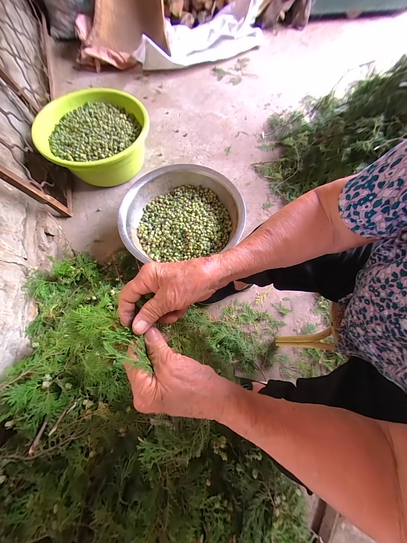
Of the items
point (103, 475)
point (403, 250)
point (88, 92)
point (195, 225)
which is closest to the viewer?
point (403, 250)

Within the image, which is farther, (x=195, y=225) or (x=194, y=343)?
(x=195, y=225)

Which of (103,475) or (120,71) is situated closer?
(103,475)

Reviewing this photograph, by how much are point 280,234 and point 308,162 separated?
2.702 feet

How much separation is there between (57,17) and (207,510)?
2260 millimetres

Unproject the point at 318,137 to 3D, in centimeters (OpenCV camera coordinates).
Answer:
(51.1, -59.7, 84.7)

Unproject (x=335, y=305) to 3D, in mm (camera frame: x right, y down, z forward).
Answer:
(306, 79, 439)

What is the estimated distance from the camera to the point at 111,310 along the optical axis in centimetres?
59.4

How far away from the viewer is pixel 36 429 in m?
0.425

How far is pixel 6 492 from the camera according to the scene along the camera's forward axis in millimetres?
412

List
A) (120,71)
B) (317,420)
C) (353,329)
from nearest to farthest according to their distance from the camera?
(317,420), (353,329), (120,71)

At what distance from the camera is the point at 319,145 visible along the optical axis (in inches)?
32.21

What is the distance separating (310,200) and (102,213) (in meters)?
0.839

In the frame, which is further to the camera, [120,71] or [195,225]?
[120,71]

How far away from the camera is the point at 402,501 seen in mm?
160

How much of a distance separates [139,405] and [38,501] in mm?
515

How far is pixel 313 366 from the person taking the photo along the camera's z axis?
635mm

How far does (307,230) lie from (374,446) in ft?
0.758

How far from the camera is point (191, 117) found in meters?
1.043

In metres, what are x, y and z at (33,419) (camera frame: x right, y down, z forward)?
(-0.379, 0.330, 0.425)

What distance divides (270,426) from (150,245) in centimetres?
65.0

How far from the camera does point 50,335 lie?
1.780 ft

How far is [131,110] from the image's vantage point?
33.19 inches
